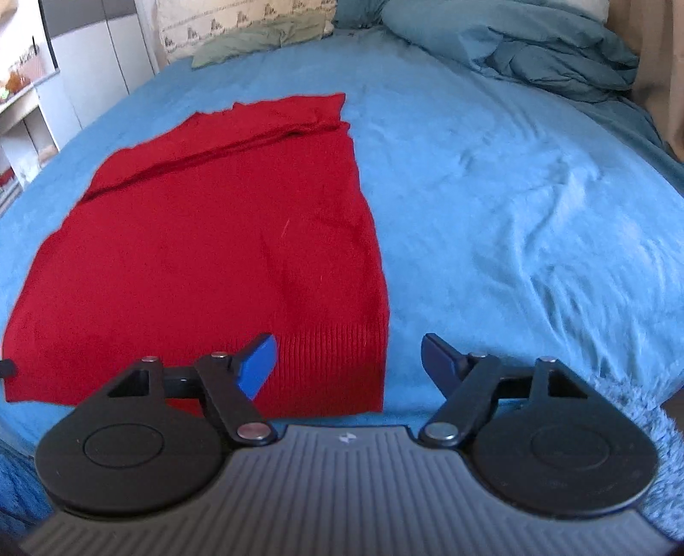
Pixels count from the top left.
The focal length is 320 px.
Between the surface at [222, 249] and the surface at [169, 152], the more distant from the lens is the surface at [169, 152].
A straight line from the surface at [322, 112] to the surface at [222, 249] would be 302 mm long.
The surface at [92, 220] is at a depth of 329 mm.
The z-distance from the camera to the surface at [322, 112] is 453 mm.
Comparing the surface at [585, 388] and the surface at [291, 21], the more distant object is the surface at [291, 21].
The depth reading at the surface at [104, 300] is 237 mm.
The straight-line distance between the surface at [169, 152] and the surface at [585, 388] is 555 mm.
